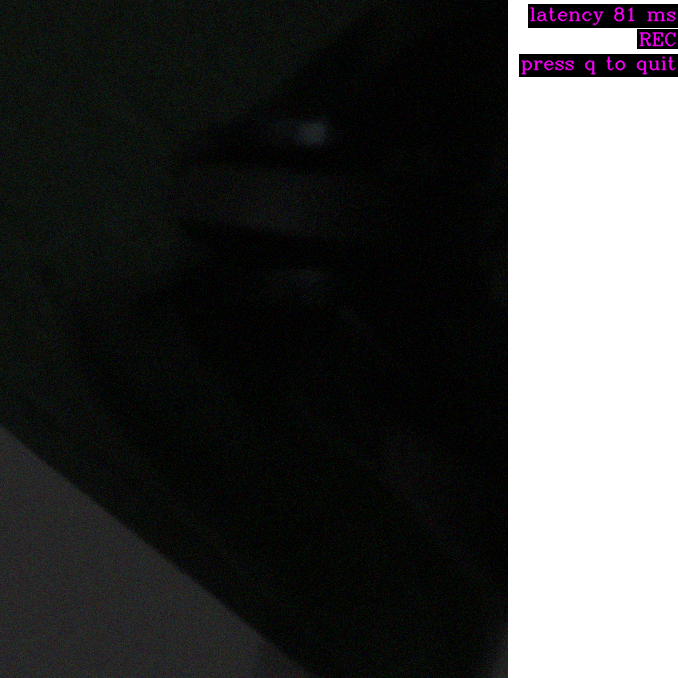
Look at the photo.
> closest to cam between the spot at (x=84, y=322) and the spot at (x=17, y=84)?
The spot at (x=84, y=322)
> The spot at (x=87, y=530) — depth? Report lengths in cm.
Approximately 18.3 cm
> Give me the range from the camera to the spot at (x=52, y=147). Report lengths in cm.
Approximately 26.0 cm
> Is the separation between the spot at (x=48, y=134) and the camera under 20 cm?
Nope
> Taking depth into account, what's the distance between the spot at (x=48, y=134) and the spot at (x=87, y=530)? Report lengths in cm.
Approximately 14.9 cm
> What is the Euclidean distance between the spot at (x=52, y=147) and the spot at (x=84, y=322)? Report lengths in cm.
Approximately 8.8 cm
